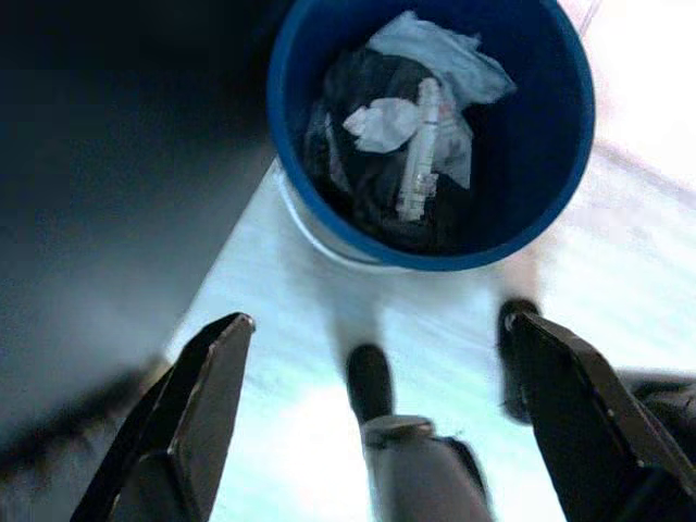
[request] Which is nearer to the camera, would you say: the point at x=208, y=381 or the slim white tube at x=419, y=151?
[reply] The point at x=208, y=381.
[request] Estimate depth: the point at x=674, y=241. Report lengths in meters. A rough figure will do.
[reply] It's roughly 0.69 m from the lens.
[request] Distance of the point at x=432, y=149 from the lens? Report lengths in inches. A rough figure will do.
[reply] Maybe 20 in.
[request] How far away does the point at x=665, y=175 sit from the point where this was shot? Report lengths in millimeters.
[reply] 665 mm or so.
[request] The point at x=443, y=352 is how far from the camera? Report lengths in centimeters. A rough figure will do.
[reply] I'd estimate 66 cm.
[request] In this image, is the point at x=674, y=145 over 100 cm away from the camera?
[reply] nope
